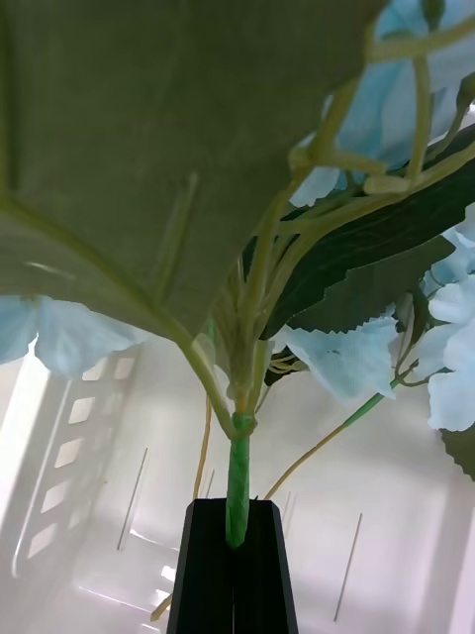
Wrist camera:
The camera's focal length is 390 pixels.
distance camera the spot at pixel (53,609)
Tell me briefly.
Depth: 252 mm.

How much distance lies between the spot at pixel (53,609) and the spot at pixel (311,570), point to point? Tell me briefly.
Estimated: 173 mm.

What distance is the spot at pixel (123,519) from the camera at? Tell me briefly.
280 mm.

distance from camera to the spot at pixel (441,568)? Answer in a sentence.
It's roughly 261 mm from the lens.

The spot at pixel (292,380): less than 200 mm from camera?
no

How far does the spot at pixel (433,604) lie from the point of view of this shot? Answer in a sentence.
I'd say 258 mm.

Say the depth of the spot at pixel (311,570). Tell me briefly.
Maybe 268 mm.

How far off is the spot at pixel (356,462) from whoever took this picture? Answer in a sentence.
The camera is 276 mm from the spot at pixel (356,462).

